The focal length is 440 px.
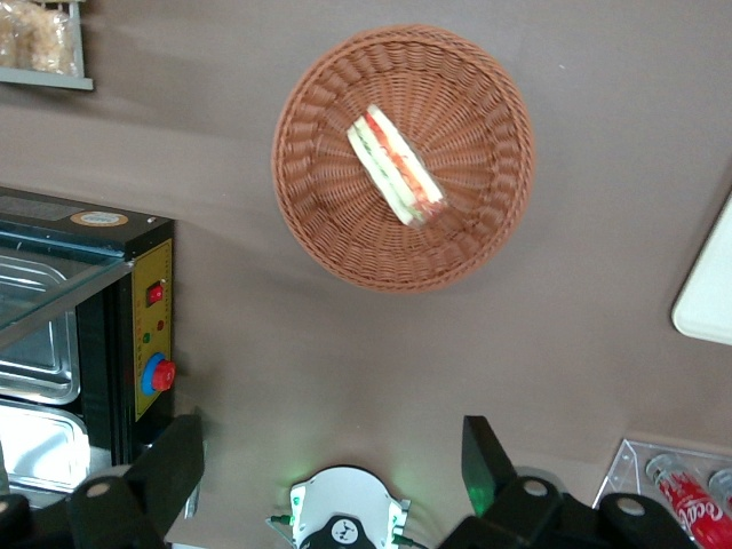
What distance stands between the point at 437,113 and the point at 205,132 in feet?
0.936

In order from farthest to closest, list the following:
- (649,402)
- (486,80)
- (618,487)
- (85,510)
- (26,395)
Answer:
(618,487), (649,402), (26,395), (486,80), (85,510)

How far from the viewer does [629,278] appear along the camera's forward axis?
1.903ft

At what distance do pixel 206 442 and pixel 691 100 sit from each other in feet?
2.691

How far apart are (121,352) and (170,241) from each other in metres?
0.153

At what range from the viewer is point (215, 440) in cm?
72.4

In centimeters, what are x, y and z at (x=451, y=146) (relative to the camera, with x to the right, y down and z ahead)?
(9.6, -15.6, 51.9)

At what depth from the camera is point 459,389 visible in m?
0.659

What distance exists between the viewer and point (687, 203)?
0.541m

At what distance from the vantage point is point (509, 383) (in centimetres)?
65.0

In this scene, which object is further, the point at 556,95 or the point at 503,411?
the point at 503,411

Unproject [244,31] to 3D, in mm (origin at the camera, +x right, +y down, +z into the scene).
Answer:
(-143, -286, 506)

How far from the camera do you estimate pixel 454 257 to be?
546 mm

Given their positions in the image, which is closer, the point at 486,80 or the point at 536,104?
the point at 486,80

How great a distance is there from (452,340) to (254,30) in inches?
18.30

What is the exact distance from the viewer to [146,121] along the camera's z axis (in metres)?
0.549

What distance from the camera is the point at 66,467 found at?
60.8 cm
